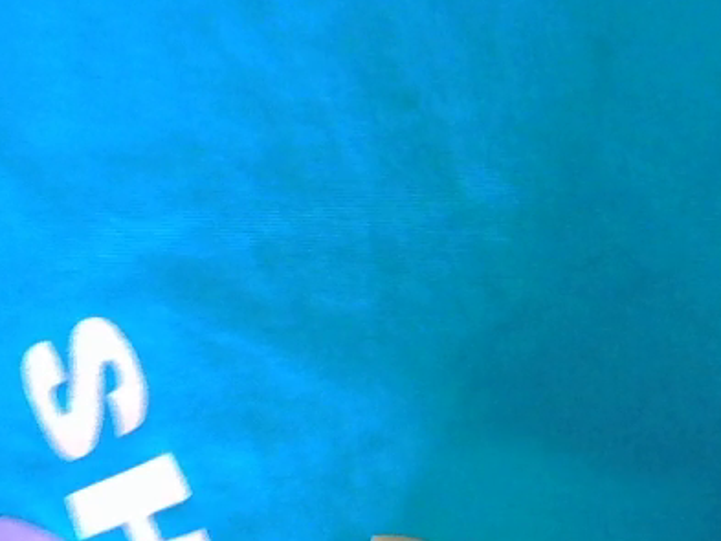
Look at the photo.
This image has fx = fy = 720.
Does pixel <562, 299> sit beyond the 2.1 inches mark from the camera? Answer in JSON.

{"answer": true}

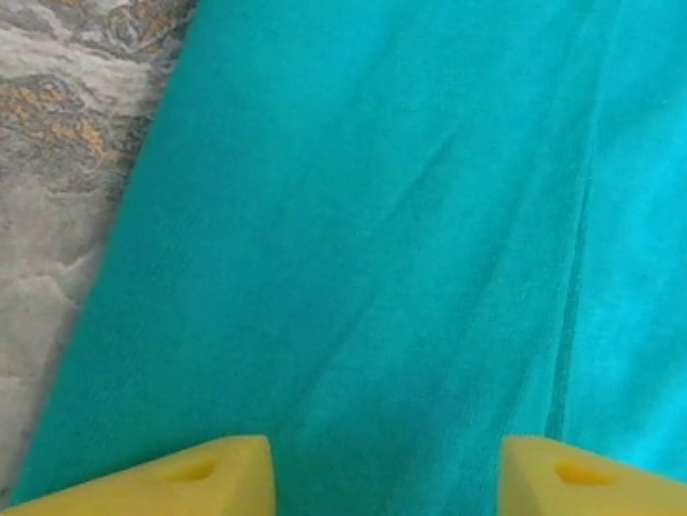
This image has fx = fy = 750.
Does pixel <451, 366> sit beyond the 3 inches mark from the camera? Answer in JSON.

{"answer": true}

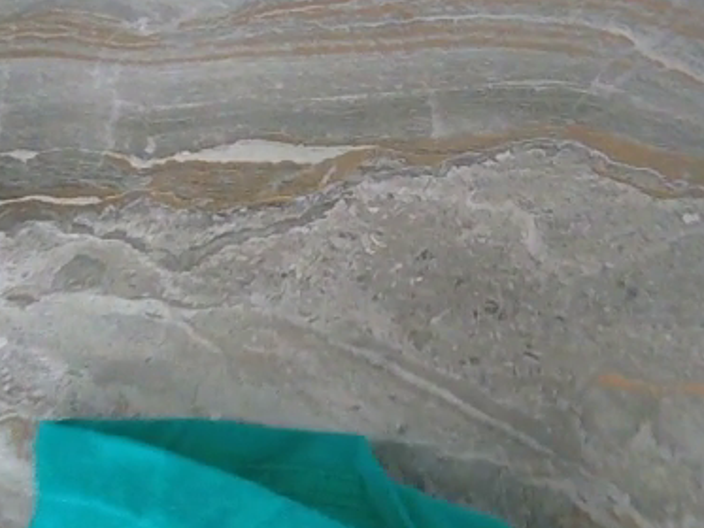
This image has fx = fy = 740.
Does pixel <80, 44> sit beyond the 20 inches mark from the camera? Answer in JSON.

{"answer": false}

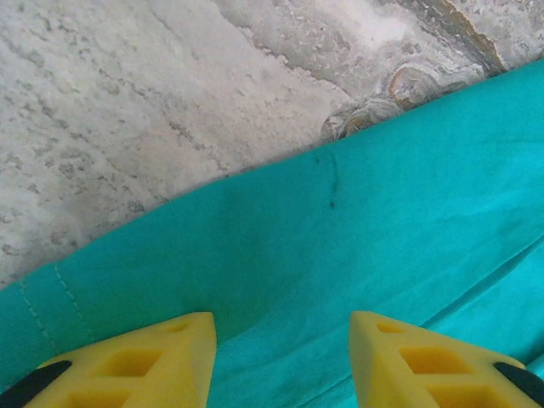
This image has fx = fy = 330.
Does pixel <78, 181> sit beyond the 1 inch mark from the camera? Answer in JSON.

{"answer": true}

